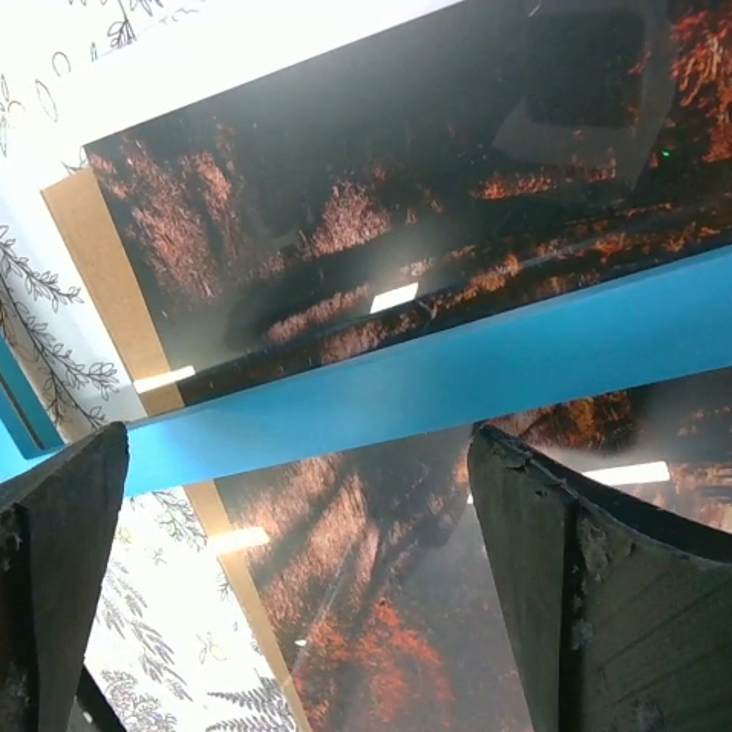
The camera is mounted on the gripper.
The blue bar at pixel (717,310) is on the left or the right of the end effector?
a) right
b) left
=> a)
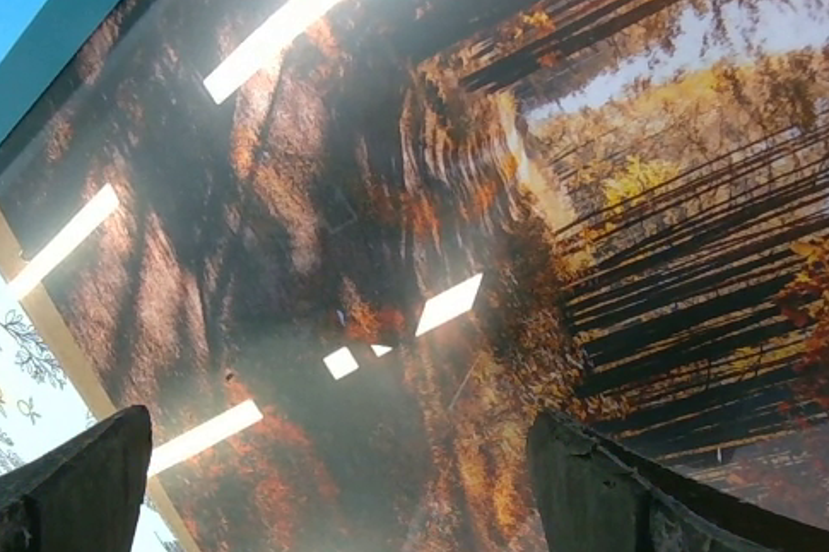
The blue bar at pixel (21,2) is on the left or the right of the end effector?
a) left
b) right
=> a)
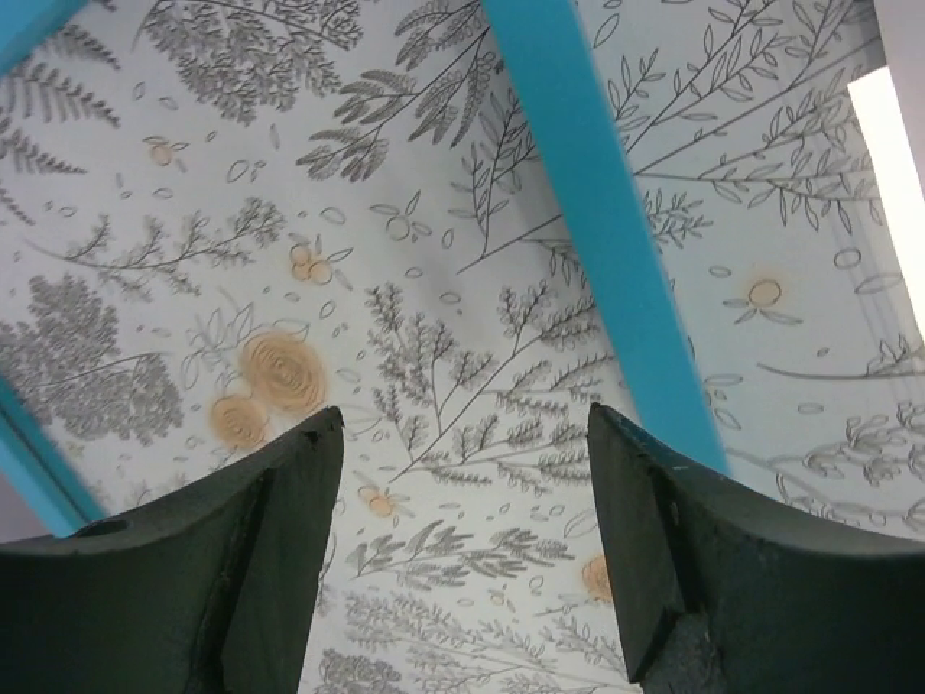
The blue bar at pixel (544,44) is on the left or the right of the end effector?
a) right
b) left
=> a)
